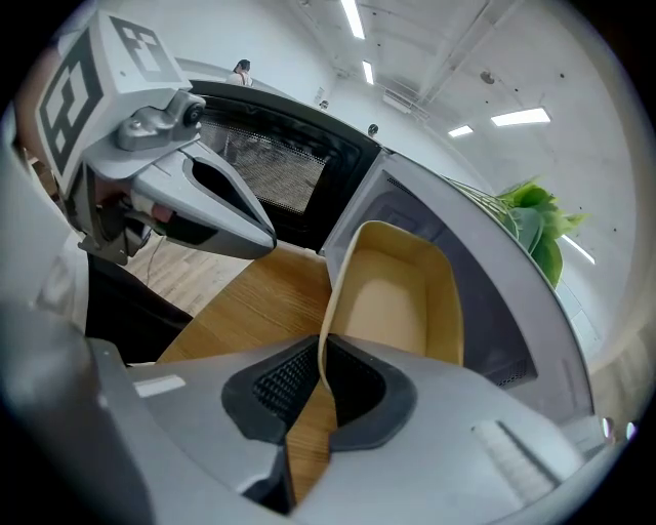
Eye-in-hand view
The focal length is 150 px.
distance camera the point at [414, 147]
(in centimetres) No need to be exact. about 393 centimetres
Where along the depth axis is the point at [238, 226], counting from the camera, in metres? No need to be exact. about 0.09 metres
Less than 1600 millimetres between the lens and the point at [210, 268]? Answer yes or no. yes
